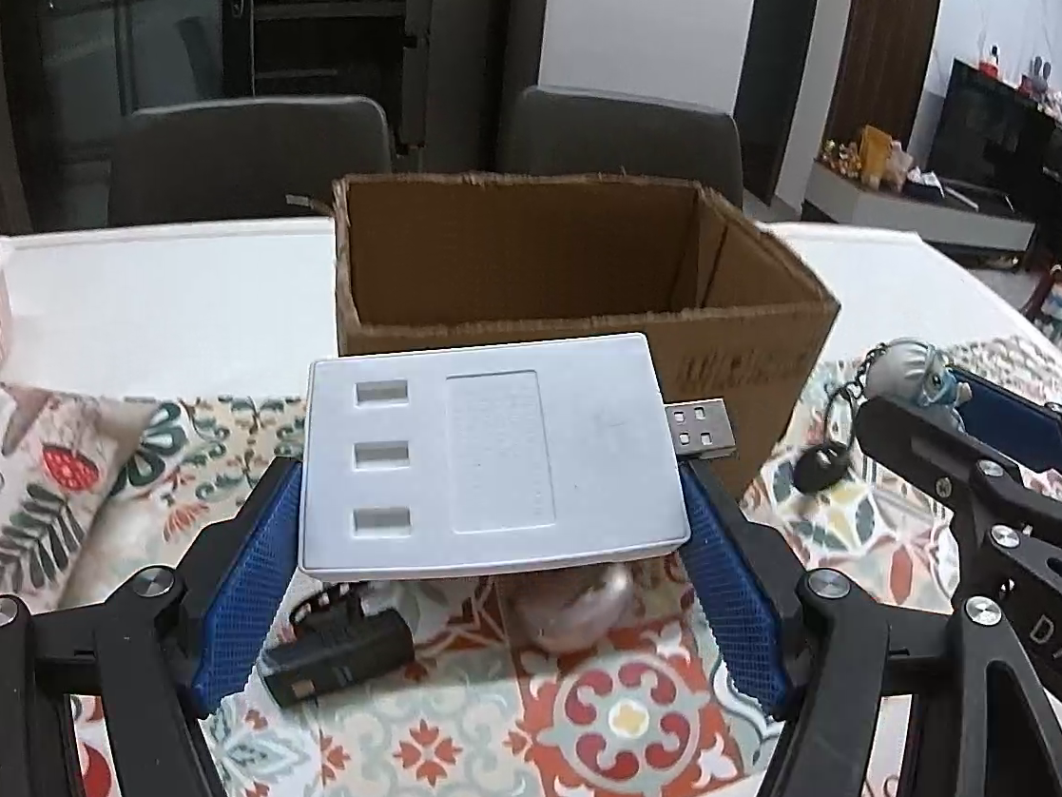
Tell me which of the cardboard box located at x=440, y=259 and the white rectangular charger located at x=514, y=456 is more distant from the lens.
Answer: The cardboard box
Estimate depth: the patterned tissue pouch located at x=18, y=508.
Answer: 21.0 centimetres
Along its longest axis, how long is the white rectangular charger located at x=514, y=456?
Answer: 7.2 centimetres
